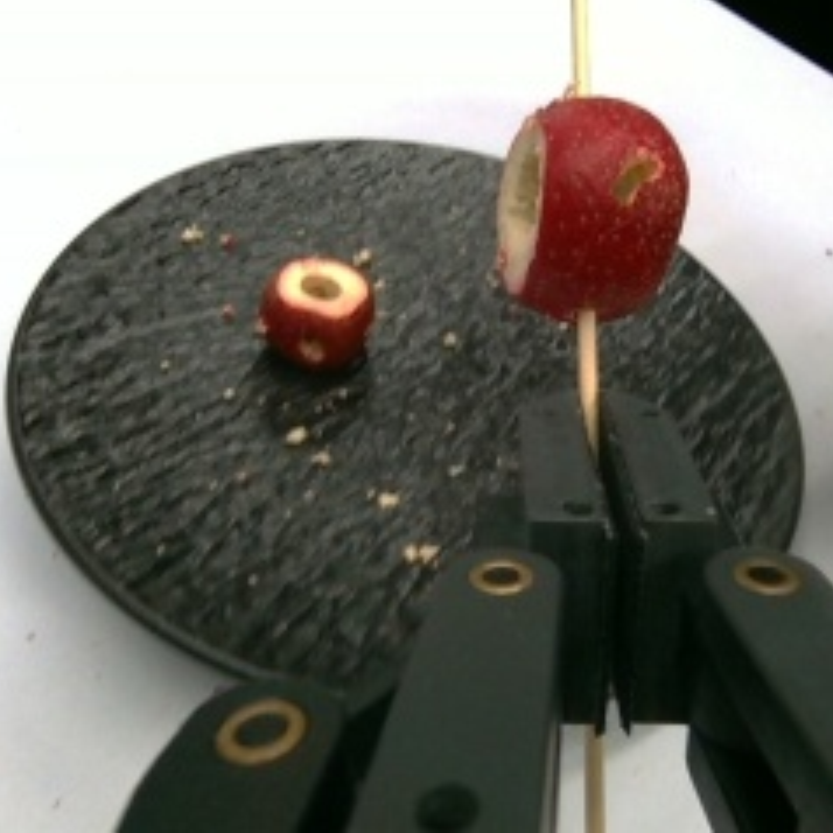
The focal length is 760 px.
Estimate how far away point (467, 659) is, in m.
0.060
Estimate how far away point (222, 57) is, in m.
0.333
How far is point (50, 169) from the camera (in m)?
0.258
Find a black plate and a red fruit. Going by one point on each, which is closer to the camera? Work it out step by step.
Black plate: at (239, 537), depth: about 16.5 cm
Red fruit: at (589, 208), depth: about 9.2 cm
Comparison: 9.2 < 16.5
Answer: red fruit
